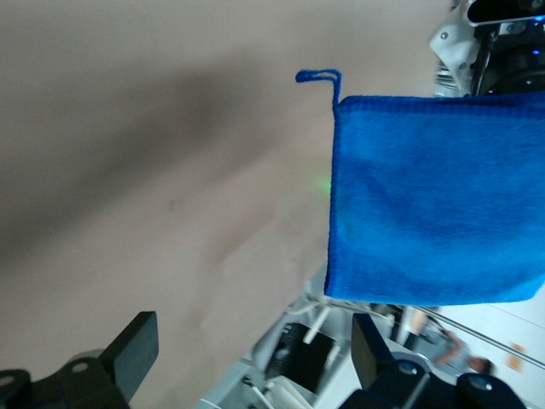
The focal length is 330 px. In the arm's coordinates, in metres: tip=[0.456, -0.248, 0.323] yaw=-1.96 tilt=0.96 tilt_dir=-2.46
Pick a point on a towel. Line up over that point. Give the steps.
Towel: pixel (438, 215)
Going straight down, the gripper lands at: (22, 179)
Gap right in the image: about 0.151 m
Gap up in the image: about 0.014 m (measured in the arm's xy plane; from this camera angle, the point appears below the landing spot)
Image right, in the arm's axes = (cos(yaw), sin(yaw)) = (cos(-1.96), sin(-1.96)) = (-0.379, -0.925)
Image up, in the arm's axes = (-sin(yaw), cos(yaw)) = (0.925, -0.379)
Move = gap right * image right + gap up * image up = 0.151 * (-0.379, -0.925) + 0.014 * (0.925, -0.379) = (-0.044, -0.145) m
Target = tip + move = (0.456, -0.248) + (-0.044, -0.145) = (0.412, -0.393) m
Distance to move = sqrt((-0.044)^2 + (-0.145)^2) = 0.152 m
Lined up before the move (within 0.02 m)? 0.152 >= 0.02, so no
